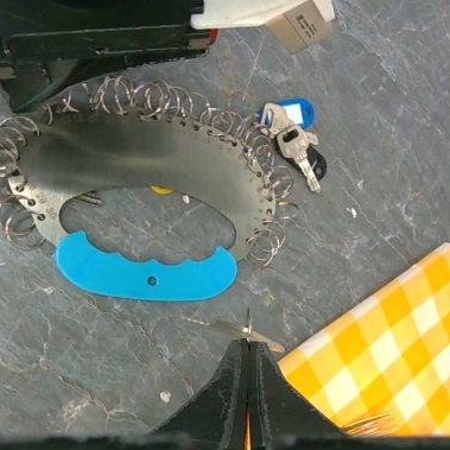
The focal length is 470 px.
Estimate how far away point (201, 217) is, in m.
0.316
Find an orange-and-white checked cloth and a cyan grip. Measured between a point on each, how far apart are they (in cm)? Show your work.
Orange-and-white checked cloth: pixel (419, 355), depth ≈ 38.8 cm
Cyan grip: pixel (93, 270), depth ≈ 28.1 cm
Offset in the image plane ≈ 24.5 cm
Depth offset = 38.8 - 28.1 = 10.7 cm
Total distance = √(offset in the image plane² + depth offset²) = √(24.5² + 10.7²) = 26.7 cm
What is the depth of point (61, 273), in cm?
27.6
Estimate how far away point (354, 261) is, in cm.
37.1
